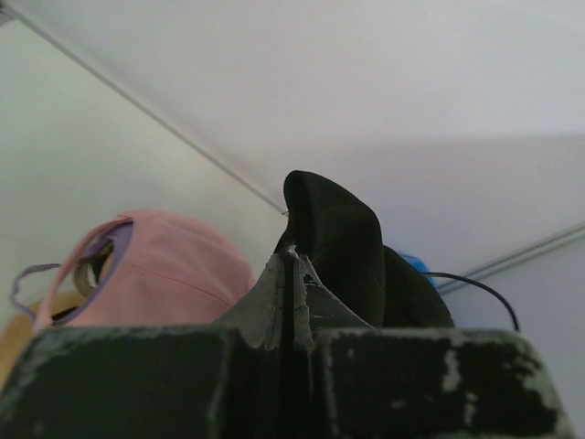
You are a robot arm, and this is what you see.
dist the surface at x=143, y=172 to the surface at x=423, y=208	62 centimeters.
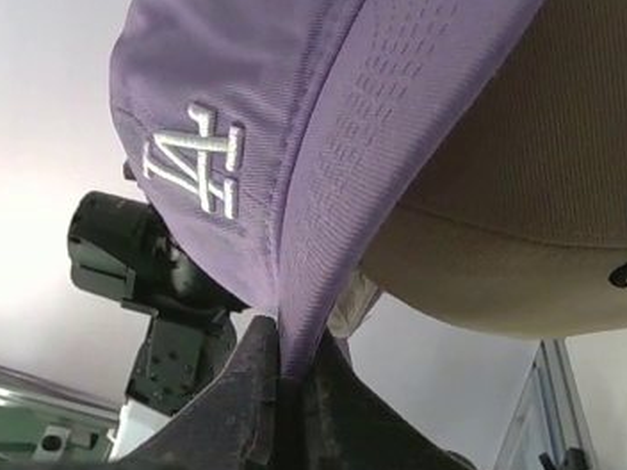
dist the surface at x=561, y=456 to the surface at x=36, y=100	65 centimeters.
